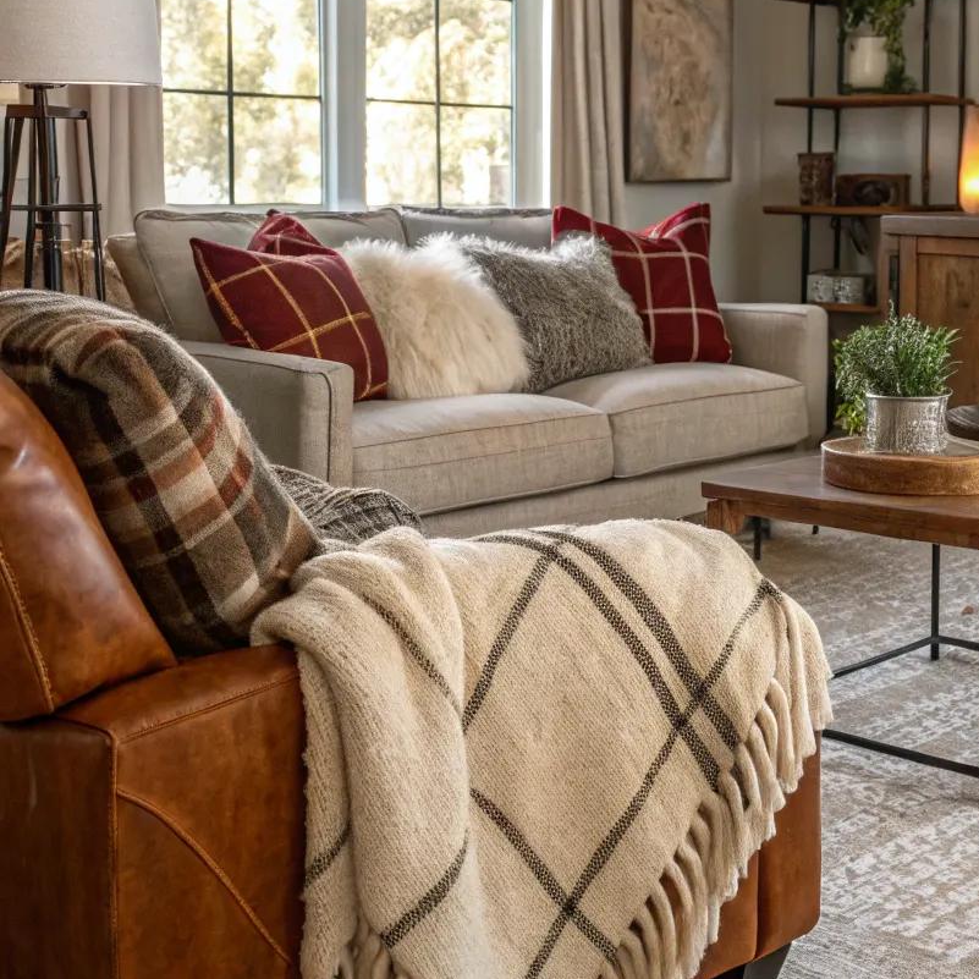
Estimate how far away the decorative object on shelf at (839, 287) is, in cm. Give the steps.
Edge pixels: (806, 289), (873, 291)
Physical size ≈ 23.1 cm
Size in the image = √((873 - 806)² + (291 - 289)²) = 67 px
Focal length ≈ 1670 px
Depth = focal length × physical size / size in the image = 1670 × 23.1 / 67 = 575.8 cm
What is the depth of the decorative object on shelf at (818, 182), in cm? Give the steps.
Edge pixels: (815, 151), (815, 206)
Physical size ≈ 19.5 cm
Size in the image = 206 - 151 = 55 px
Depth = focal length × physical size / size in the image = 1670 × 19.5 / 55 = 592.1 cm
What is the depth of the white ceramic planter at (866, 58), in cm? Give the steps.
Edge pixels: (866, 32), (866, 92)
Physical size ≈ 20.6 cm
Size in the image = 92 - 32 = 60 px
Depth = focal length × physical size / size in the image = 1670 × 20.6 / 60 = 573.4 cm
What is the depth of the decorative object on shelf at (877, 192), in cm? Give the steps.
Edge pixels: (836, 190), (910, 190)
Physical size ≈ 25.5 cm
Size in the image = 910 - 836 = 74 px
Depth = focal length × physical size / size in the image = 1670 × 25.5 / 74 = 575.5 cm
